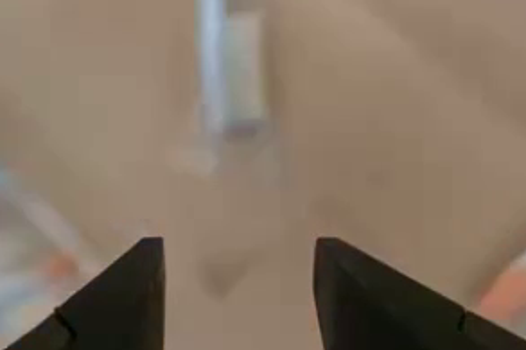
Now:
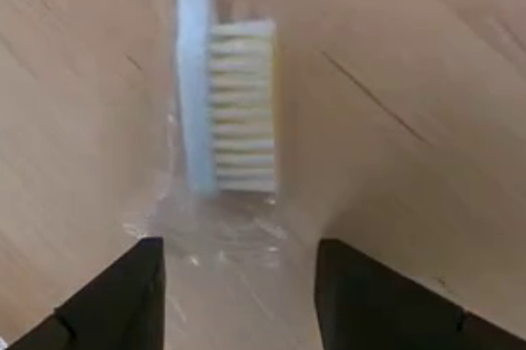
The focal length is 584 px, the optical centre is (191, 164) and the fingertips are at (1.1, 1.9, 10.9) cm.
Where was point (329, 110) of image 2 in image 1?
[295, 74]
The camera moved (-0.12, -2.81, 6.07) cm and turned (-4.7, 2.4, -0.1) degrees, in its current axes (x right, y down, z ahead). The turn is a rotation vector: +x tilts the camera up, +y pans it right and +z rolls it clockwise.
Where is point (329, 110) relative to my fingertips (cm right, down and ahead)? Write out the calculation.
Match in image 1: (295, 74)
Lens distortion: small
With the camera's turn undone = (295, 74) rotated by (4.7, -2.4, 0.1) degrees = (272, 25)
Parallax in y = 25 - 110 = -85 px
Pixels from centre = 25 - 164 = -139 px
Depth = (focal length * move down - pixels from centre * move ahead) / parallax = (584 * (-2.81) - (-139) * 6.07) / (-85) = (-1641.04 - (-843.73)) / (-85) = -797.31 / (-85) = 9.4 cm
Right of the camera = (x - centre x) * depth / focal length = (329 - 191) * 9.4 / 584 = 2.2 cm
Down from the camera = (y - centre y) * depth / focal length = (110 - 164) * 9.4 / 584 = -0.9 cm
From the fingertips = (right, down, depth) - fingertips = (2.2, -0.9, 9.4) - (1.1, 1.9, 10.9) = (1.1, -2.8, -1.5) cm
If I closed now, would that point be between the fingertips? no
